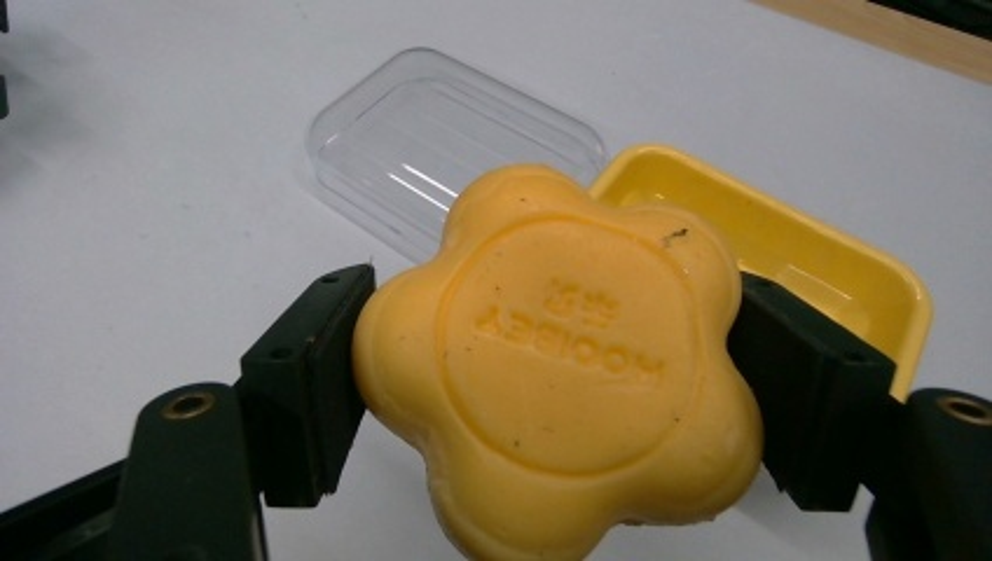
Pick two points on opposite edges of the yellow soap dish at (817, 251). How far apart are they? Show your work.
Real size ≈ 12.7 cm
Edges: (627, 149), (923, 346)
Apparent size = √((923 − 627)² + (346 − 149)²) = 356 px
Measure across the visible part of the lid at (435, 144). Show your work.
Real size ≈ 12.6 cm
Edges: (322, 198), (534, 98)
Apparent size = √((534 − 322)² + (198 − 98)²) = 234 px
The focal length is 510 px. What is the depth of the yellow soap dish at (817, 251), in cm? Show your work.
Distance = focal length × real size ÷ apparent size = 510 × 12.7 ÷ 356 = 18.2 cm
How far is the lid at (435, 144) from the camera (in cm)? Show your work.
Distance = focal length × real size ÷ apparent size = 510 × 12.6 ÷ 234 = 27.5 cm
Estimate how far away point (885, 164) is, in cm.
26.4
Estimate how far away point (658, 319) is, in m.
0.06
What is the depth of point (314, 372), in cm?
6.7
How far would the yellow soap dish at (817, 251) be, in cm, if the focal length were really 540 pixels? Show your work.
Distance = focal length × real size ÷ apparent size = 540 × 12.7 ÷ 356 = 19.3 cm
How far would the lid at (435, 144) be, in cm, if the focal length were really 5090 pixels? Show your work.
Distance = focal length × real size ÷ apparent size = 5090 × 12.6 ÷ 234 = 274.1 cm
